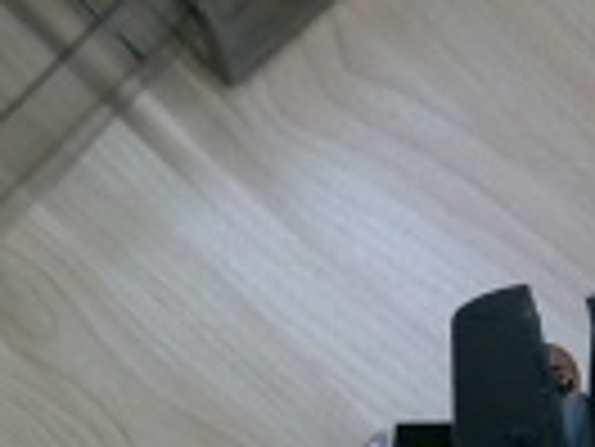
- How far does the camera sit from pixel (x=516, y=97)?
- The depth is 30.1 cm.
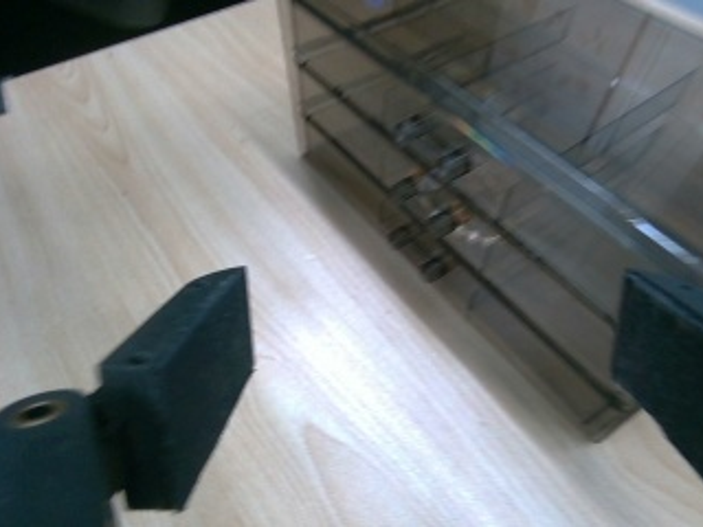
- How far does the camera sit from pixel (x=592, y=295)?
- The depth is 15.6 cm.
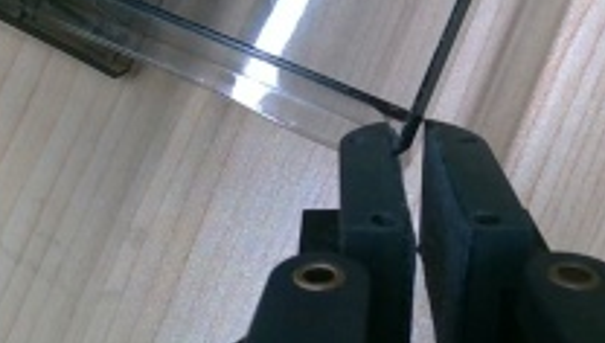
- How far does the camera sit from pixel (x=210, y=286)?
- The depth is 15.7 cm.
